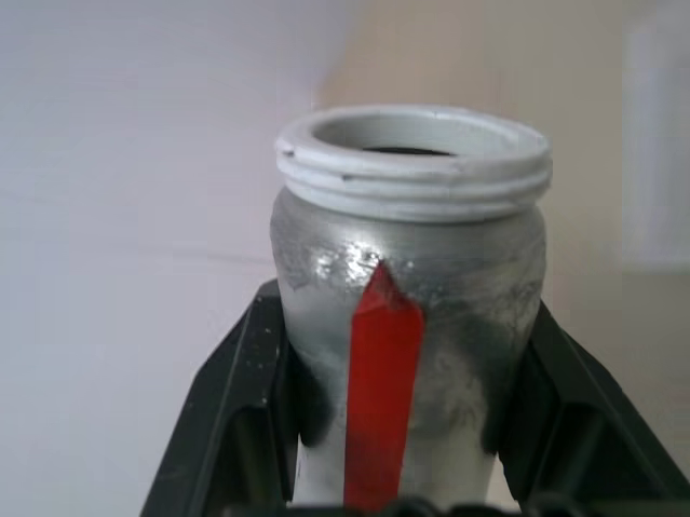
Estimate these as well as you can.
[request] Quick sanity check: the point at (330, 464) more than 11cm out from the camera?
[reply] no
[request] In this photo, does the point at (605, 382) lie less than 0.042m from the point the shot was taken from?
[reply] no
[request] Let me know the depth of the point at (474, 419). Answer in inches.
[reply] approximately 2.5in
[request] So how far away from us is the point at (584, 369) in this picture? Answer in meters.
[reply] approximately 0.064m
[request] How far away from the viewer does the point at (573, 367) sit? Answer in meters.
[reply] approximately 0.064m
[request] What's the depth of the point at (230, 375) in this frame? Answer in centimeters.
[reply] approximately 6.2cm
